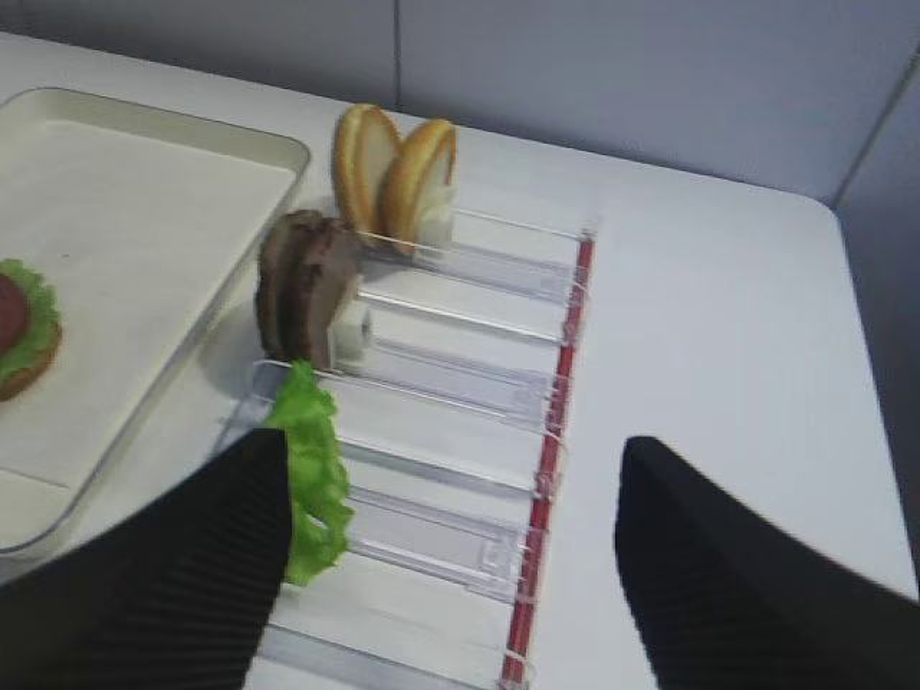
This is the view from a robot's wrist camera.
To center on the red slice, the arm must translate left.
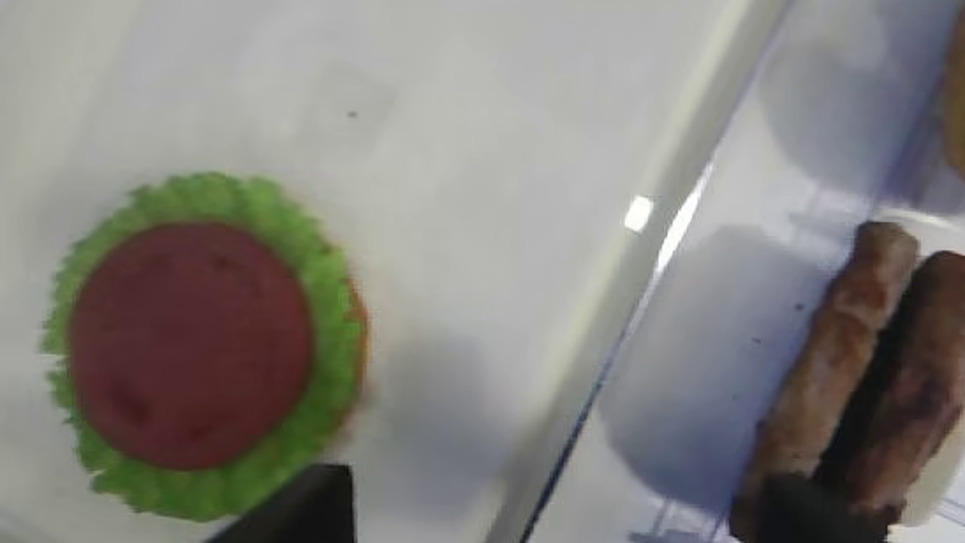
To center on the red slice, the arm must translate left.
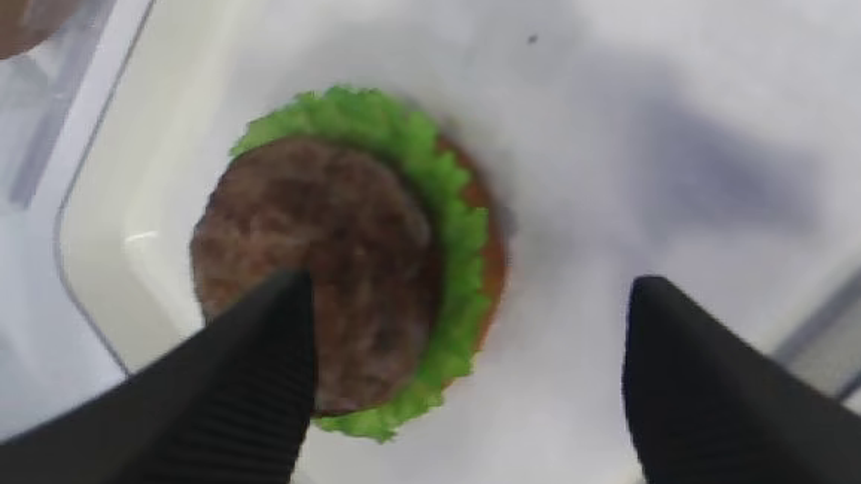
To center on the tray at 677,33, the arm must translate right.
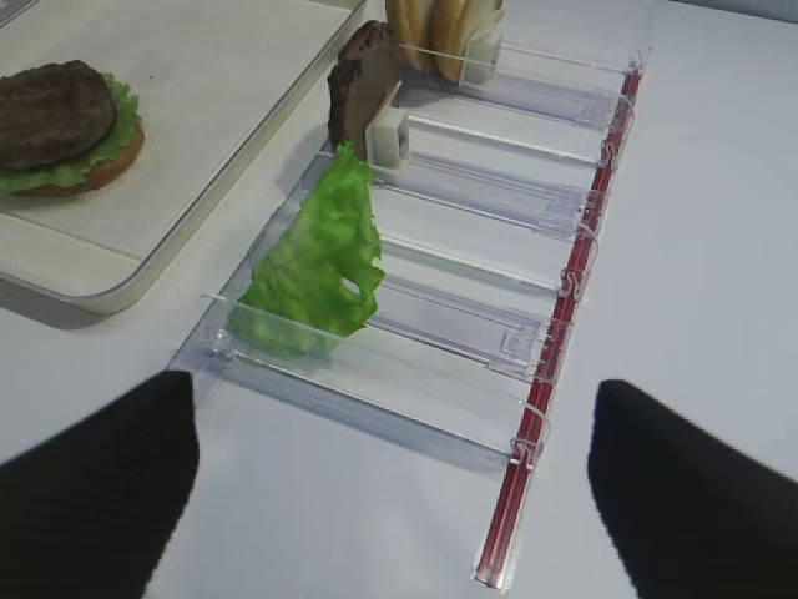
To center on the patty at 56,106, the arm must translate left.
